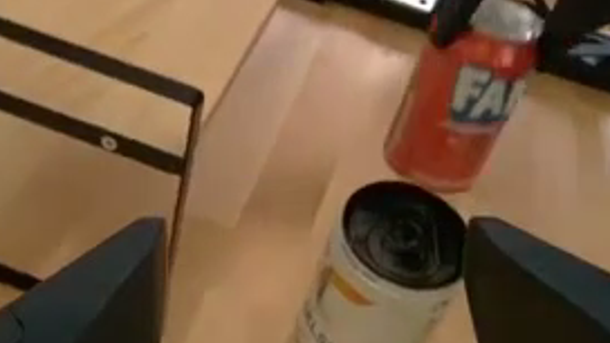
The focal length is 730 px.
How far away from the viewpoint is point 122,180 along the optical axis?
1.588 ft

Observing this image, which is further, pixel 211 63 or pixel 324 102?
pixel 324 102

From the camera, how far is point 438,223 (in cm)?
30.5

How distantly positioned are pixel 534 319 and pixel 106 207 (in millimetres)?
409

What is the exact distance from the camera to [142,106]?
32.5 cm

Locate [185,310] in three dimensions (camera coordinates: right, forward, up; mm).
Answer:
(-71, 427, -81)

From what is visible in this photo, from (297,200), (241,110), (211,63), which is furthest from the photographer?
(241,110)

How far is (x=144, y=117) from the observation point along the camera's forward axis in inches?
12.57

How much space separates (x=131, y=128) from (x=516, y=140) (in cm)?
39.1

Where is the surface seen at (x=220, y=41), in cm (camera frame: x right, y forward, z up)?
(-4.4, 37.2, 6.8)

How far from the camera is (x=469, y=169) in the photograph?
19.47 inches

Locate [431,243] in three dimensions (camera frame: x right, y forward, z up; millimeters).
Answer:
(49, 297, -28)

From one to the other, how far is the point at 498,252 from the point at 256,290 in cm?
36.3

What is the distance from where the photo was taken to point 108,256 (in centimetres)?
8.8

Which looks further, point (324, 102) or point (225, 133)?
point (324, 102)

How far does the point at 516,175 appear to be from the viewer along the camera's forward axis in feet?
1.91

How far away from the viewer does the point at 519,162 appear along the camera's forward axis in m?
0.59

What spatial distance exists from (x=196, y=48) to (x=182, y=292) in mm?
154

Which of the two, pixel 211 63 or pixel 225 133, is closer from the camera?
pixel 211 63

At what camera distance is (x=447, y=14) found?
0.41 m

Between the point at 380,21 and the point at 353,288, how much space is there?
452mm

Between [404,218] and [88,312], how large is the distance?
0.783 ft

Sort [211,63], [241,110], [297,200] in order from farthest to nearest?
[241,110], [297,200], [211,63]
